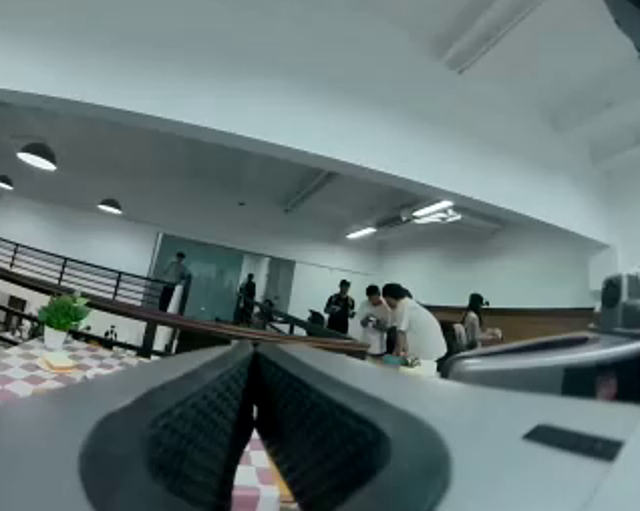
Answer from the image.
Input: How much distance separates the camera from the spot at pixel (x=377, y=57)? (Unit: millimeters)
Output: 2211 millimeters.
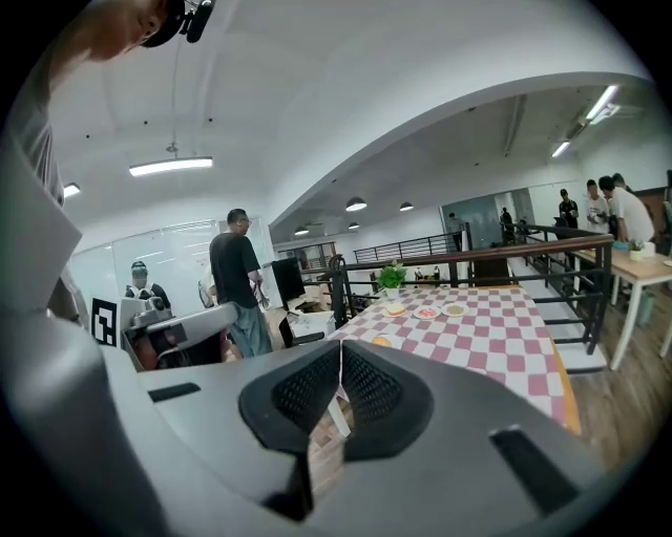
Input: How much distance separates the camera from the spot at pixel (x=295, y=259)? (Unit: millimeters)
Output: 1825 millimeters.
